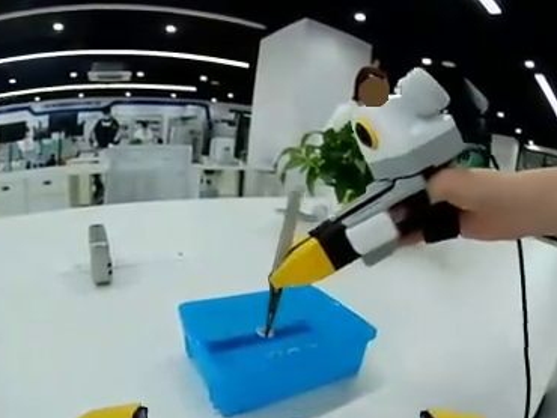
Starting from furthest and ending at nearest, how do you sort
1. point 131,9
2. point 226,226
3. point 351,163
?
point 131,9 → point 226,226 → point 351,163

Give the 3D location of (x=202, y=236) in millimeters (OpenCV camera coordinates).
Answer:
(-175, 62, 718)

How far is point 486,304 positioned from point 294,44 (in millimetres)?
3157

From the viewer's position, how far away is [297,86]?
2.930 meters

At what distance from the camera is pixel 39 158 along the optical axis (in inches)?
158.83

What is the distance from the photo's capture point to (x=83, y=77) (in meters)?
4.186

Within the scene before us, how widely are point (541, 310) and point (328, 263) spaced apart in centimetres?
56.5

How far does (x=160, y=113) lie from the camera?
15.452ft

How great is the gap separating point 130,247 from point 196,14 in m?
3.464

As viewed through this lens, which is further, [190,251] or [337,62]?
[337,62]

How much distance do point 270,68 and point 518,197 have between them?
3556mm

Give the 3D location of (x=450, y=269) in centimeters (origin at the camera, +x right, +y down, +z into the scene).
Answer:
(39.9, 13.0, 64.7)

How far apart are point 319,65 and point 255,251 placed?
2.830m

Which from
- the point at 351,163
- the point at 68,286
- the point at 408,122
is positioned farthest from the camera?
the point at 351,163

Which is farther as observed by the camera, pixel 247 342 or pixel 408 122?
pixel 247 342

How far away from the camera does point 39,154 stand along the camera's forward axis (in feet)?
13.215

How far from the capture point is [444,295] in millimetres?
504

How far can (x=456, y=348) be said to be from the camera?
34.0 cm

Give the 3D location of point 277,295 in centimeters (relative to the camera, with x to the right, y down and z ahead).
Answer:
(-0.1, 6.6, 23.7)

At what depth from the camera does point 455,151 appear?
0.209m

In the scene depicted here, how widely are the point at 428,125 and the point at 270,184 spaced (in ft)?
9.990

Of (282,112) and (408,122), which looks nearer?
(408,122)

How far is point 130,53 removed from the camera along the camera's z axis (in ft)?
13.085
